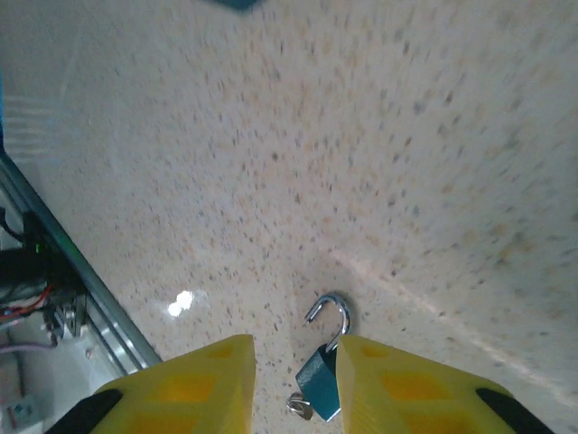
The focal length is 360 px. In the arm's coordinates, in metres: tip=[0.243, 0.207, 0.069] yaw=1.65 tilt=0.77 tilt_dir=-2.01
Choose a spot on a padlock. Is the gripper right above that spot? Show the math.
Padlock: at (316, 382)
Going straight down, the gripper lands at: (392, 296)
Gap right in the picture ~ -0.030 m
Gap up in the picture ~ -0.044 m
Picture right, in the arm's axes = (cos(yaw), sin(yaw)) = (cos(1.65), sin(1.65)) = (-0.079, 0.997)
Picture up, in the arm's axes = (-sin(yaw), cos(yaw)) = (-0.997, -0.079)
Move = gap right * picture right + gap up * picture up = -0.030 * (-0.079, 0.997) + (-0.044) * (-0.997, -0.079) = (0.046, -0.026) m
New position = tip + move = (0.243, 0.207) + (0.046, -0.026) = (0.289, 0.181) m
Length of the move = sqrt(0.046**2 + (-0.026)**2) = 0.053 m
Lined up (within 0.02 m)? 0.053 >= 0.02, so no
